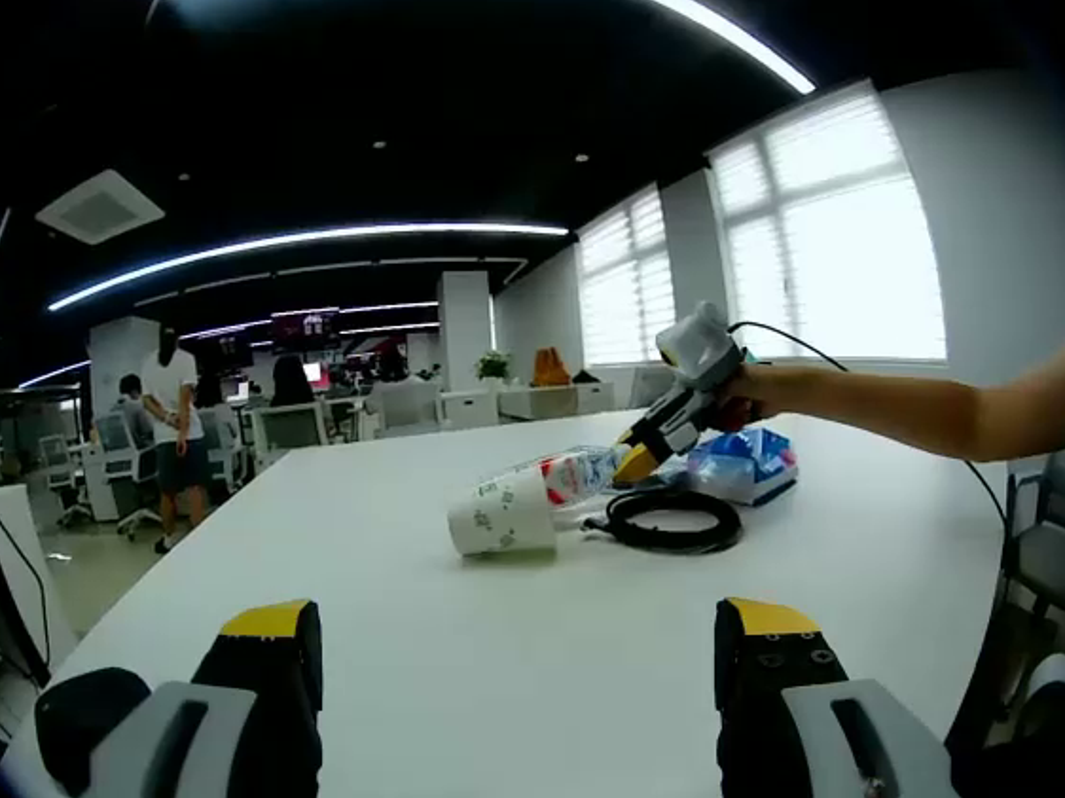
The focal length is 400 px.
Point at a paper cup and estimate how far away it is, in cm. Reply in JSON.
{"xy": [503, 516], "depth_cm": 32.0}
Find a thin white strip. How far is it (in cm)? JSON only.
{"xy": [410, 226], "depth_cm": 423.2}
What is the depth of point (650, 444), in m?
0.409
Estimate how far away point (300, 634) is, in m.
0.076
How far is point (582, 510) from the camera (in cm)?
43.7
